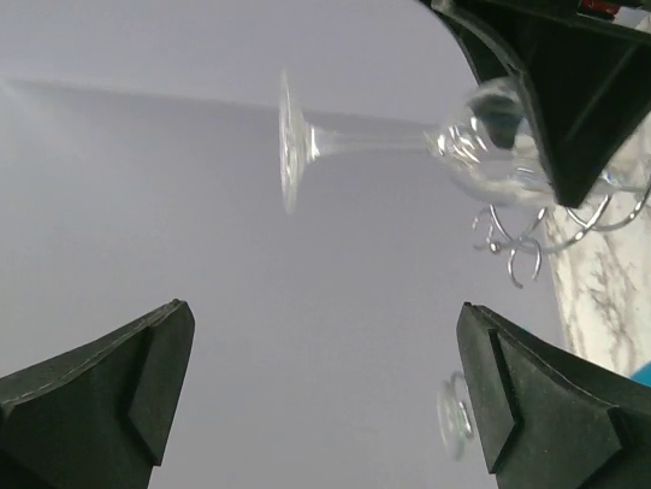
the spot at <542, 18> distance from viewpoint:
17.3 cm.
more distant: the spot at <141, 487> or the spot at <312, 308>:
The spot at <312, 308>.
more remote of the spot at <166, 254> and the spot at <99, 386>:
The spot at <166, 254>.
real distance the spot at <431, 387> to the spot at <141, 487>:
62.6 cm.
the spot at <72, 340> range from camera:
64.4 cm.
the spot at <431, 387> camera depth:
68.9 cm.
